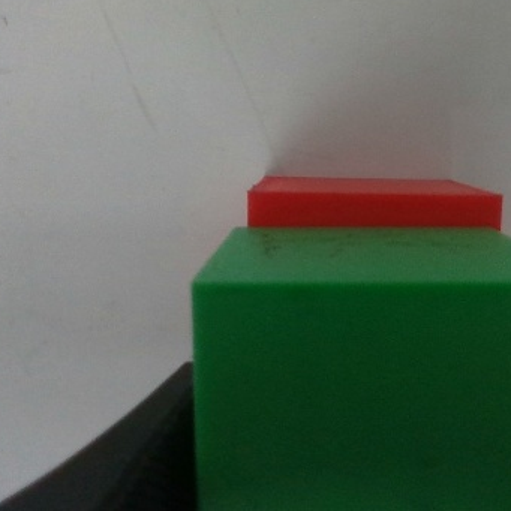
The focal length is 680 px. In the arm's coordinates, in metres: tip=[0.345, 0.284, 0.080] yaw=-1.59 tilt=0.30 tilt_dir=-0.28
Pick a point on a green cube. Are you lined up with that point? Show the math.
Green cube: pixel (391, 339)
Spot straight below the gripper: (369, 427)
Offset right in the image ≈ -0.001 m
Offset up in the image ≈ 0.022 m
Image right, in the arm's axes = (cos(yaw), sin(yaw)) = (cos(-1.59), sin(-1.59)) = (-0.019, -1.000)
Image up, in the arm's axes = (-sin(yaw), cos(yaw)) = (1.000, -0.019)
Move = offset right × image right + offset up × image up = -0.001 × (-0.019, -1.000) + 0.022 × (1.000, -0.019) = (0.022, 0.001) m
Goal = tip + move = (0.345, 0.284) + (0.022, 0.001) = (0.367, 0.285) m
Length of the move = √(0.022² + 0.001²) = 0.022 m
Lined up (within 0.02 m)? 0.022 ≥ 0.02, so no
